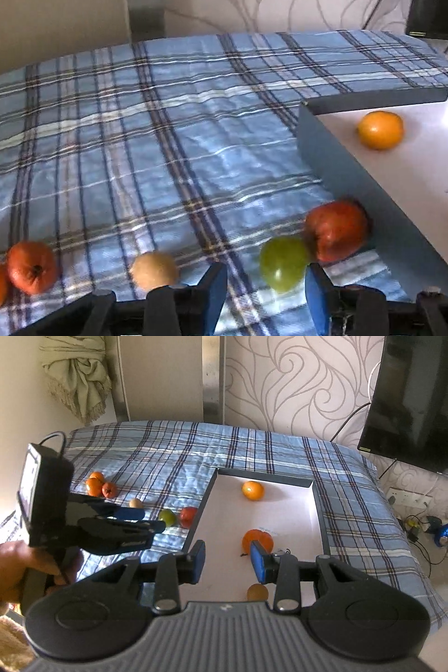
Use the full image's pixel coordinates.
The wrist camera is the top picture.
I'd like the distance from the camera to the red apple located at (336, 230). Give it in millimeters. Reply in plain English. Roughly 182 mm from the viewpoint.
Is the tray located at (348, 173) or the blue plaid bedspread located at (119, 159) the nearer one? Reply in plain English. Should be the tray.
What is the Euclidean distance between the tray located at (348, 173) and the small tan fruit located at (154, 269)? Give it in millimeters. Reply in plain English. I'd say 122 mm.
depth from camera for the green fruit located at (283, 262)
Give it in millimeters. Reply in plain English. The green fruit located at (283, 262) sits about 170 mm away.
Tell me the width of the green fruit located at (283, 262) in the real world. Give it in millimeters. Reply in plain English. 29 mm wide.
